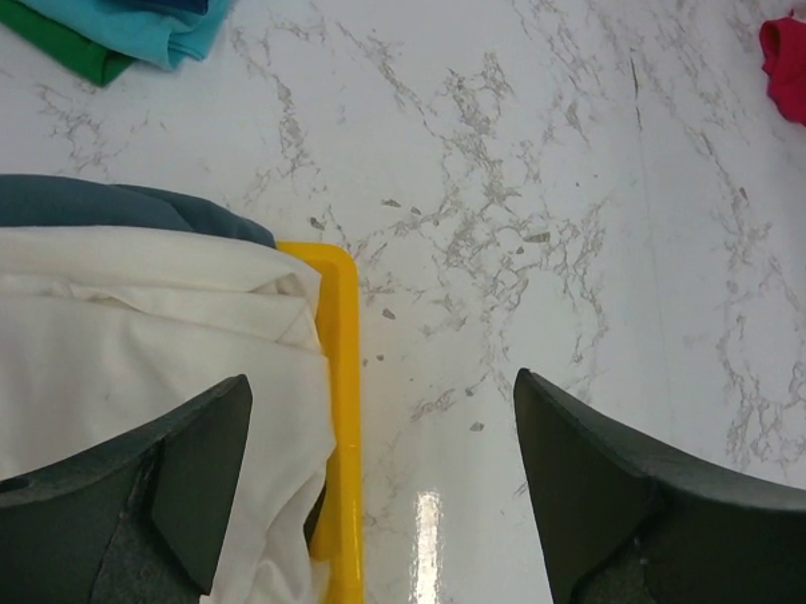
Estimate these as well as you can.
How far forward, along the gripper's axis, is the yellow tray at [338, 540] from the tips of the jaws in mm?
10 mm or so.
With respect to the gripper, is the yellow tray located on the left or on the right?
Left, that's it.
